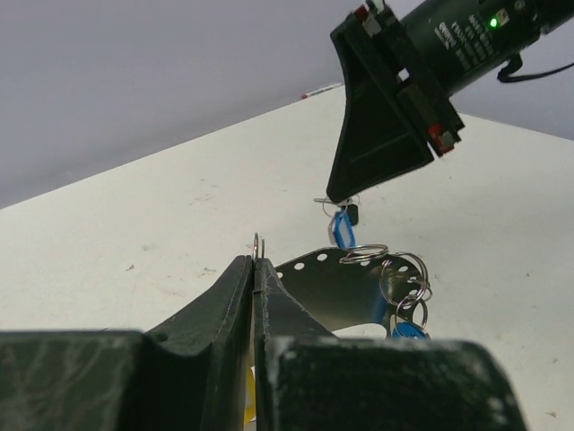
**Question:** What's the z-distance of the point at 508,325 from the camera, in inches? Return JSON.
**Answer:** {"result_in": 14.0}

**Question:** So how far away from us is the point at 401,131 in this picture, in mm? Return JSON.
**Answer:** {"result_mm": 247}

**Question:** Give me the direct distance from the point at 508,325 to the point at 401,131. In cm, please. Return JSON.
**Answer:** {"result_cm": 22.7}

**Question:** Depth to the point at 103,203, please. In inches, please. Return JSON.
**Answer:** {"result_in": 22.8}

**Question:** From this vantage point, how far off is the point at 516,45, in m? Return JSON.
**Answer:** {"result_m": 0.213}

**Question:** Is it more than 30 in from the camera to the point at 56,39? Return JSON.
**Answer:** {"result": false}

